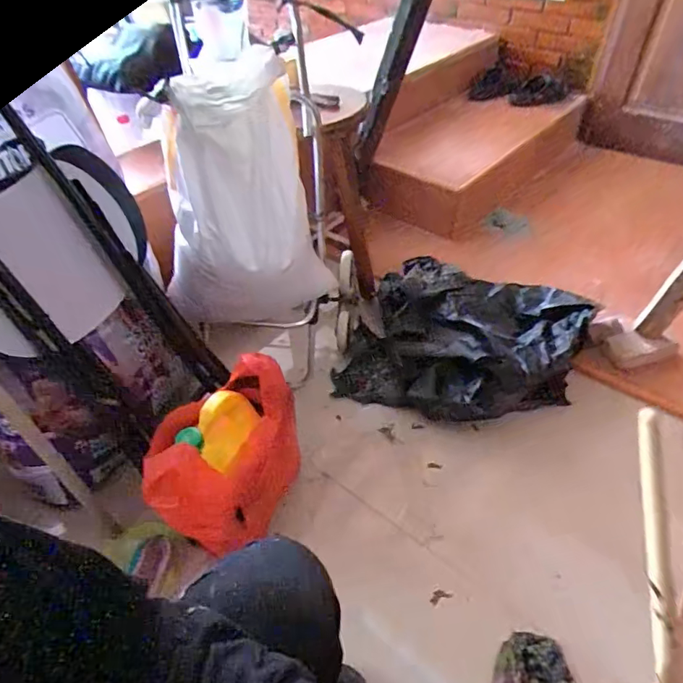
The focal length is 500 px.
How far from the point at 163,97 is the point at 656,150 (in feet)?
6.06

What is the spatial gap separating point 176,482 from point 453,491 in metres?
0.52

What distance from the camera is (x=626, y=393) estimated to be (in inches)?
43.58

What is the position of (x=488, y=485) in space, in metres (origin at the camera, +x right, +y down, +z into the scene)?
(0.276, 0.272, 0.952)

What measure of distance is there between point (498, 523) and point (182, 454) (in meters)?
0.56

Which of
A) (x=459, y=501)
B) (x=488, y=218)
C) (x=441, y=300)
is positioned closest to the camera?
(x=459, y=501)

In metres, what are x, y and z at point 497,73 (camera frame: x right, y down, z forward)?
(0.576, -0.990, 1.865)

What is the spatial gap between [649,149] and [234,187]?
1.73m

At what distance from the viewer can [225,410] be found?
79.2cm

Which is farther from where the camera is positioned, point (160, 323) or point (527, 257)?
point (527, 257)

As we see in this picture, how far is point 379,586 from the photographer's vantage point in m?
0.91

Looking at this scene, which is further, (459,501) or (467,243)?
(467,243)

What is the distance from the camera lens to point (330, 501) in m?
0.98

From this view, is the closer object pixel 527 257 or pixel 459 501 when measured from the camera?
pixel 459 501

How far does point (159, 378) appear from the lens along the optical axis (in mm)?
1007

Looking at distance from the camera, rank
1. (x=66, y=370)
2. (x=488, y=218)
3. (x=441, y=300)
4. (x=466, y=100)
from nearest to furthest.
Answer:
(x=66, y=370) → (x=441, y=300) → (x=488, y=218) → (x=466, y=100)

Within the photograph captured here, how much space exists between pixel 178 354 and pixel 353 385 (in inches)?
15.68

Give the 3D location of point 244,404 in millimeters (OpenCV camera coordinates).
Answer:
(-156, 101, 811)

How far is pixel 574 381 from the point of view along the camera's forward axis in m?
1.09

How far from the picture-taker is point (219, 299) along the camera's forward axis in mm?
985

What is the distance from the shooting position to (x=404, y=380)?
1.15m

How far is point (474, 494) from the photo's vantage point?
0.95m

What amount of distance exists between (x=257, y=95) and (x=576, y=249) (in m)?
1.39
